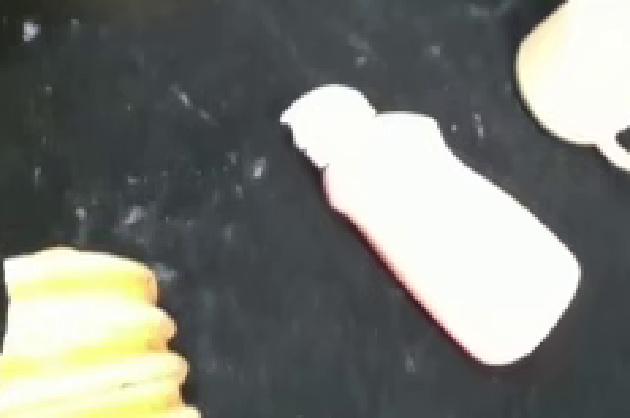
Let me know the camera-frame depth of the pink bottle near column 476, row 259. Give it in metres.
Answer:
The depth is 0.300 metres.
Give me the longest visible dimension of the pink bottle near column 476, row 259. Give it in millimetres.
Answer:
117 millimetres or so.
